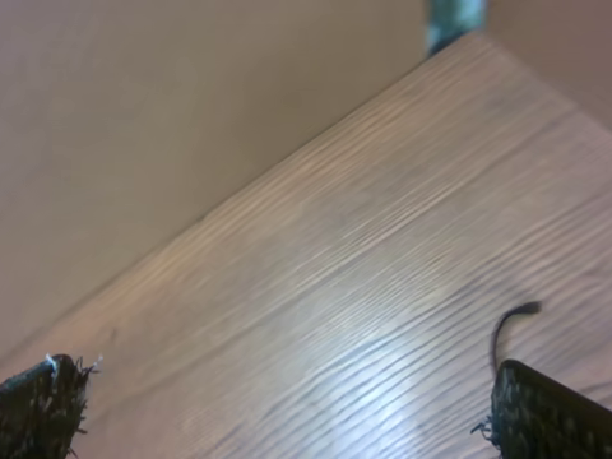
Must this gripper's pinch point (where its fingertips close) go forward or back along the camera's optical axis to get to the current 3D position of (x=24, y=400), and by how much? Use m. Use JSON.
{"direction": "back", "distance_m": 0.024}

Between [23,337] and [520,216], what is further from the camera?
[23,337]

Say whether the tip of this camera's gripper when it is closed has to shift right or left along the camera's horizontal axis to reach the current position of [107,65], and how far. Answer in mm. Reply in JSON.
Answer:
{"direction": "left", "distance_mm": 163}

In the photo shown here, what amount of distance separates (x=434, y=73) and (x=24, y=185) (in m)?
0.479

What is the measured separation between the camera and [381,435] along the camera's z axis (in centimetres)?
39.9

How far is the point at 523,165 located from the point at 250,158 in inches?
12.21

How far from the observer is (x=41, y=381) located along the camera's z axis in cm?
7.7

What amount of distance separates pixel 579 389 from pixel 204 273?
1.346 ft

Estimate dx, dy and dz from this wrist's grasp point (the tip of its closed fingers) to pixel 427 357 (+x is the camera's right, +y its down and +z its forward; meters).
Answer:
(0.123, 0.092, 0.317)

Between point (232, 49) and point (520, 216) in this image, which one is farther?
point (520, 216)

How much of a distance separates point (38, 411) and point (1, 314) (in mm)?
544

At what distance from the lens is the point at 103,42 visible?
322 mm

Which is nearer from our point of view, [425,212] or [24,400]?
[24,400]

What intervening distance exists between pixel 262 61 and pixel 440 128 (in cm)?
22.6

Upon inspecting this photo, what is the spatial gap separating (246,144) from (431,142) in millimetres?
220

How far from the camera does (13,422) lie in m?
0.068

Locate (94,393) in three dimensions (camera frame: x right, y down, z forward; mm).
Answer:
(-268, 208, 514)

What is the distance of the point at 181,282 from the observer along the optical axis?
20.94 inches

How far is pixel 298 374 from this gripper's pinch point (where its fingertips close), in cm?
37.0

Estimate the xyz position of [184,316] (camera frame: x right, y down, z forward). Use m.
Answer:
(-0.153, 0.109, 0.513)

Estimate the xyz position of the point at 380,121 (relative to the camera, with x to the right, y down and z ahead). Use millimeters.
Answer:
(94, -136, 525)

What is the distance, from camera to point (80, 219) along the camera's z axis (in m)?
0.449

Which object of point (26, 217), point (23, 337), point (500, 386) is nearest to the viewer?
point (500, 386)

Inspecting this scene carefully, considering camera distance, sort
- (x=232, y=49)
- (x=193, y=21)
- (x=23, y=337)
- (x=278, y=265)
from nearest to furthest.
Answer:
(x=193, y=21)
(x=232, y=49)
(x=278, y=265)
(x=23, y=337)

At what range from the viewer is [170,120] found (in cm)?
41.0

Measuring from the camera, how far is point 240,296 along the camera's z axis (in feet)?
1.637

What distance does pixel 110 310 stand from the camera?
0.552 metres
